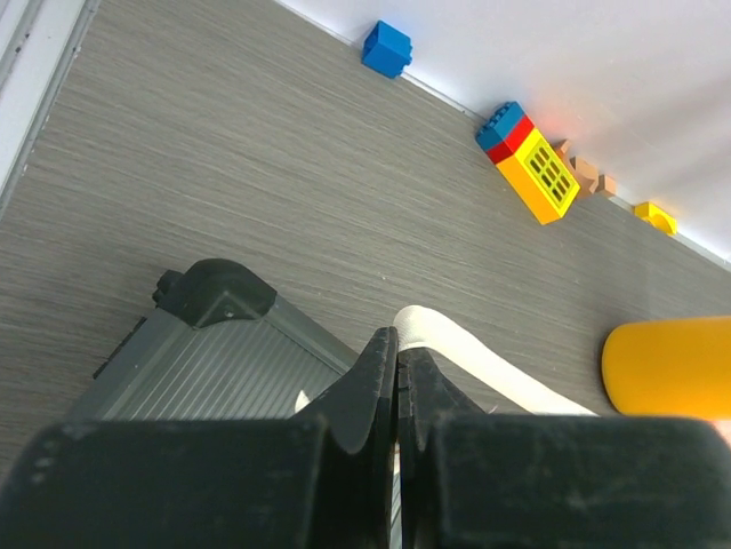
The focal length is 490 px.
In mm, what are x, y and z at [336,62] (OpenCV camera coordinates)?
(-28, -211, 494)

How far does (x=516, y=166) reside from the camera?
559mm

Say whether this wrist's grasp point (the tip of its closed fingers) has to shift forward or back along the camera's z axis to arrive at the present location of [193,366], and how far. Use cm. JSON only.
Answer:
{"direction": "forward", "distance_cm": 12.3}

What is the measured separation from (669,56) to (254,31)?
0.41 meters

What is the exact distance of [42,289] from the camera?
33.4cm

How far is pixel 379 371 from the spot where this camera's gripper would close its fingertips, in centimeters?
4.5

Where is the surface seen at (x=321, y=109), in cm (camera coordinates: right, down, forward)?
(-4.1, -15.7, 47.3)

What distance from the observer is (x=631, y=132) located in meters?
0.59

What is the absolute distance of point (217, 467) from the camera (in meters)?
0.03

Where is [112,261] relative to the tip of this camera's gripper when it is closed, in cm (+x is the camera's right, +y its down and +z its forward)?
(-18.4, -2.8, 20.8)

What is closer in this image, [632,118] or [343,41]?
[343,41]

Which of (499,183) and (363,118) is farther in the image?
(499,183)

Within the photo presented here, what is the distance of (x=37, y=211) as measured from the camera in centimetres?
34.3

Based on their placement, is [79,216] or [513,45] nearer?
[79,216]

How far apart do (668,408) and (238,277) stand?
0.50m

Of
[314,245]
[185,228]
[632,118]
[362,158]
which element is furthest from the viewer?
[632,118]

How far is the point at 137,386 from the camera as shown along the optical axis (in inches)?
10.10

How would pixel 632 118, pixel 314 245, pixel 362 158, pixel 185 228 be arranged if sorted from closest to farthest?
pixel 185 228, pixel 314 245, pixel 362 158, pixel 632 118

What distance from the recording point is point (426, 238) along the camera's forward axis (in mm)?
501

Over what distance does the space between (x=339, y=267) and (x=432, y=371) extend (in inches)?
13.49

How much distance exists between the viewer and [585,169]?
654 millimetres

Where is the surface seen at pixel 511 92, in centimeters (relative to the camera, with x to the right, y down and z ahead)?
(16.9, -21.1, 55.9)

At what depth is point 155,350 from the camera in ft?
0.87

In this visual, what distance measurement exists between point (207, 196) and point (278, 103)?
4.51 inches

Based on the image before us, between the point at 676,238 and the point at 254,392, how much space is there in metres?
0.76

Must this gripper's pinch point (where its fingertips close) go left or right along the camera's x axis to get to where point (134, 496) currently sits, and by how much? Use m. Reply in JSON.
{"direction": "left", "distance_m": 0.023}

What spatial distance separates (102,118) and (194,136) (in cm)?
6.4
